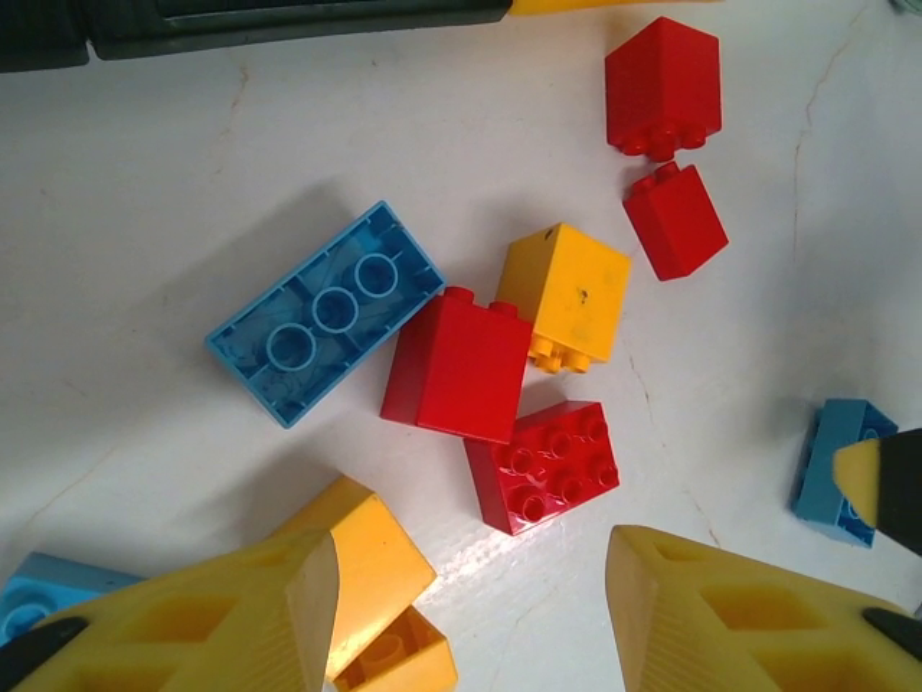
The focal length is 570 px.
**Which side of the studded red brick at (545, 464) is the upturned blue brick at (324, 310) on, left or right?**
left

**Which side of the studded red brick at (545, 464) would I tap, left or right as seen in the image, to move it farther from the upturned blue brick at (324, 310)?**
left

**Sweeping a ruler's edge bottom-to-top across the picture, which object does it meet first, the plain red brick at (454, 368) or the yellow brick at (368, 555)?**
the yellow brick

